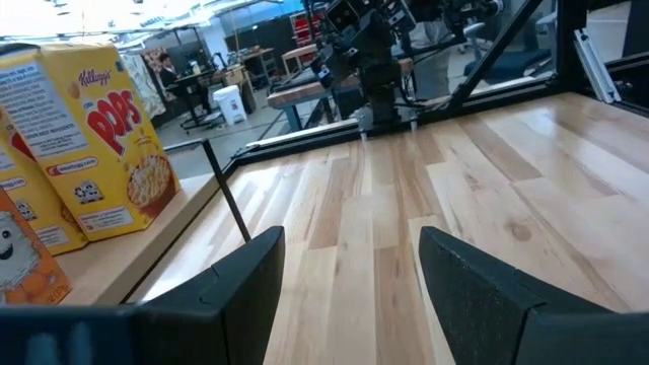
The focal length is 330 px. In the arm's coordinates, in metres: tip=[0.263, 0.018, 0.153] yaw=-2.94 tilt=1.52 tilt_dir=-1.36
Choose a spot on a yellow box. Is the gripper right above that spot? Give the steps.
Yellow box: pixel (25, 184)
Going straight down, the gripper lands: below the picture
Error right in the picture: about -0.193 m
Error up in the picture: about 0.093 m
Picture right, in the arm's axes = (cos(yaw), sin(yaw)) = (cos(-2.94), sin(-2.94)) = (-0.980, -0.200)
Picture up, in the arm's axes = (-sin(yaw), cos(yaw)) = (0.200, -0.980)
Move = error right * picture right + error up * picture up = -0.193 * (-0.980, -0.200) + 0.093 * (0.200, -0.980) = (0.208, -0.053) m
New position = tip + move = (0.263, 0.018) + (0.208, -0.053) = (0.471, -0.035) m
Length of the move = sqrt(0.208^2 + (-0.053)^2) = 0.215 m
Lined up (within 0.02 m)? 0.215 >= 0.02, so no
